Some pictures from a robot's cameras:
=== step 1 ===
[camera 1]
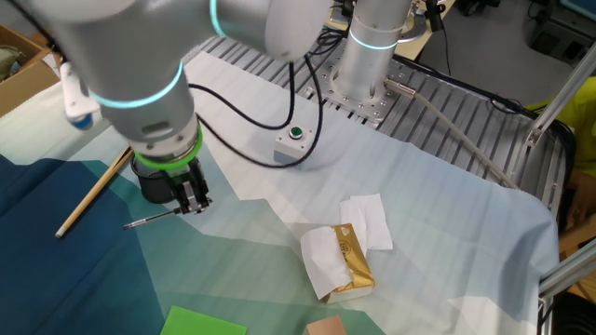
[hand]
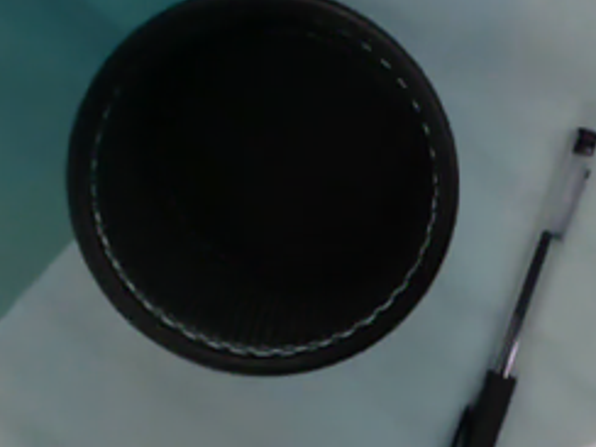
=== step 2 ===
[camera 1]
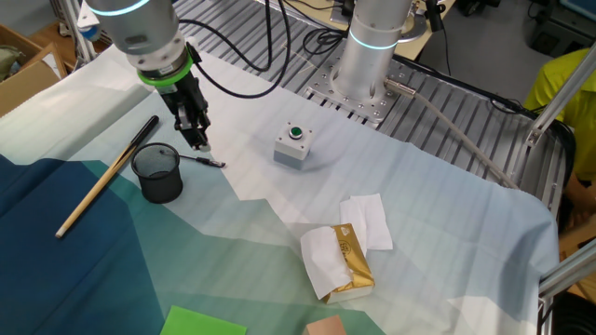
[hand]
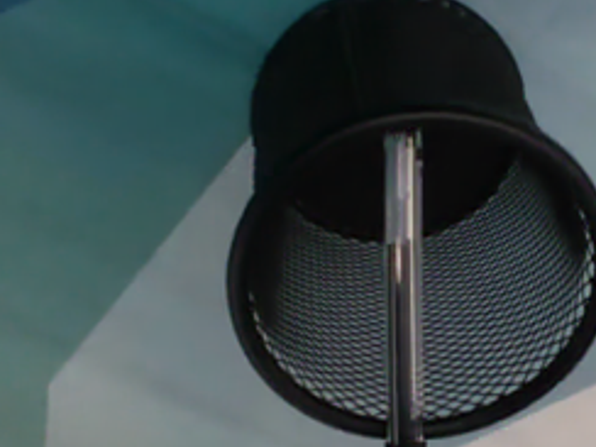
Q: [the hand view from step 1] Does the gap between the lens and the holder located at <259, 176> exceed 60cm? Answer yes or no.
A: no
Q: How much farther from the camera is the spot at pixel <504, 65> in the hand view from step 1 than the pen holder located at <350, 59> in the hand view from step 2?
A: 9cm
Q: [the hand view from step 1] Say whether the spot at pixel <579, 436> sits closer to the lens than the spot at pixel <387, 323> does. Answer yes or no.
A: no
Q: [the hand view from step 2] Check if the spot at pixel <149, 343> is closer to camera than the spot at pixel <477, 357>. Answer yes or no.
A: no
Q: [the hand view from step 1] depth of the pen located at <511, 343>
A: 36cm
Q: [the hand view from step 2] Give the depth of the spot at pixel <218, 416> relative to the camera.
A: 39cm
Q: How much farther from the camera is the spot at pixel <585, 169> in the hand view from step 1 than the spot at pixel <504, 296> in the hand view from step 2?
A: 5cm
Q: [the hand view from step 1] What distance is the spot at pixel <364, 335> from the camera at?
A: 26cm
